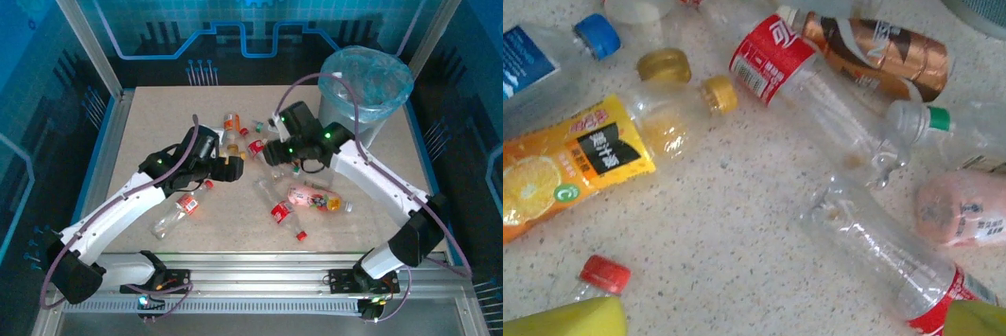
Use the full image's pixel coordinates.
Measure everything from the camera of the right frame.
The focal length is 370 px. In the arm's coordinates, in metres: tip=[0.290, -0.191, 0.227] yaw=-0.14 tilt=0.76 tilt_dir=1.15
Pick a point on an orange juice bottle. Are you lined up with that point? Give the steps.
Orange juice bottle: at (560, 169)
Where the gripper would land, going straight down: (716, 290)
Error right in the image ≈ -0.109 m
Error up in the image ≈ 0.077 m
Image right, in the arm's axes = (cos(yaw), sin(yaw)) = (cos(-0.14), sin(-0.14)) = (0.990, -0.140)
Image up, in the arm's axes = (-sin(yaw), cos(yaw)) = (0.140, 0.990)
Move = error right · image right + error up · image up = -0.109 · (0.990, -0.140) + 0.077 · (0.140, 0.990) = (-0.097, 0.091) m
Goal = tip + move = (0.290, -0.191) + (-0.097, 0.091) = (0.193, -0.100) m
Length of the move = √((-0.097)² + 0.091²) = 0.133 m
Lined up (within 0.02 m)? 0.133 ≥ 0.02, so no
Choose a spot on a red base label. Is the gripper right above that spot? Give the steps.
Red base label: at (935, 317)
Where the gripper would land, going straight down: (716, 290)
Error right in the image ≈ 0.159 m
Error up in the image ≈ -0.018 m
Image right, in the arm's axes = (cos(yaw), sin(yaw)) = (cos(-0.14), sin(-0.14)) = (0.990, -0.140)
Image up, in the arm's axes = (-sin(yaw), cos(yaw)) = (0.140, 0.990)
Move = error right · image right + error up · image up = 0.159 · (0.990, -0.140) + (-0.018) · (0.140, 0.990) = (0.155, -0.040) m
Goal = tip + move = (0.290, -0.191) + (0.155, -0.040) = (0.445, -0.231) m
Length of the move = √(0.155² + (-0.040)²) = 0.160 m
Lined up (within 0.02 m)? 0.160 ≥ 0.02, so no
